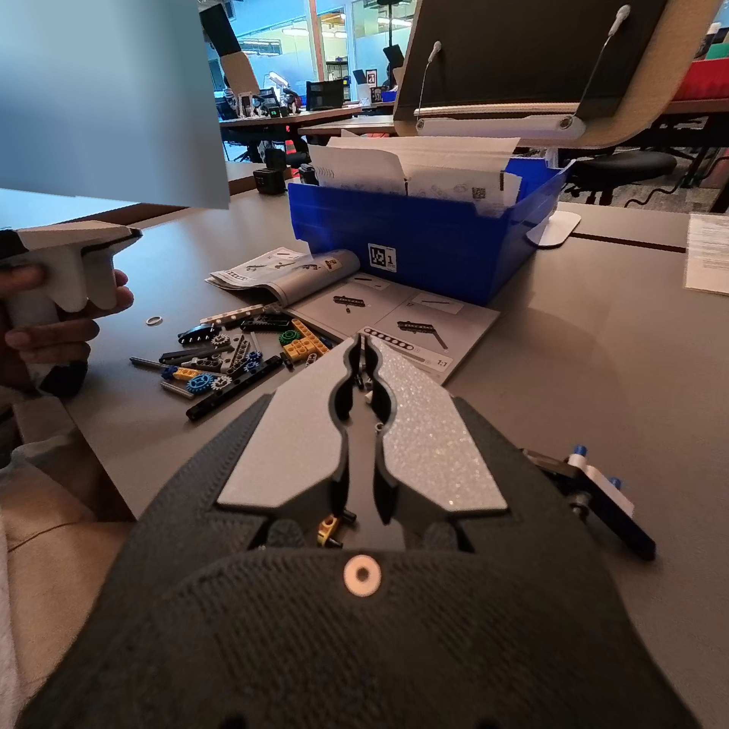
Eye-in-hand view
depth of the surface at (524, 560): 56 mm
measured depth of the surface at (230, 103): 3721 mm
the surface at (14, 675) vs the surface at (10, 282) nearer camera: the surface at (14, 675)
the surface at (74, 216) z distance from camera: 630 mm
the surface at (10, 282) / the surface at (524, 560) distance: 337 mm
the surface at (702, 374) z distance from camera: 235 mm
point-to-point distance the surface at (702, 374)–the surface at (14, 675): 451 mm
